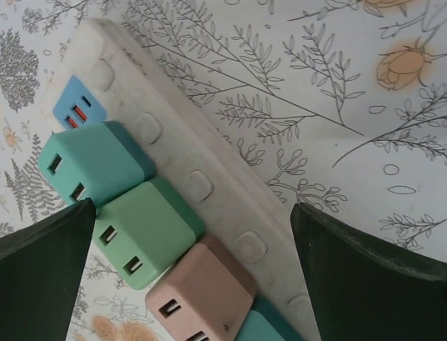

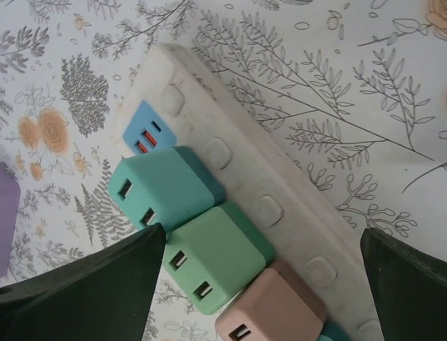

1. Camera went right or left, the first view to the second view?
left
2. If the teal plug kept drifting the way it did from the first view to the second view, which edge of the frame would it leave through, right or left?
right
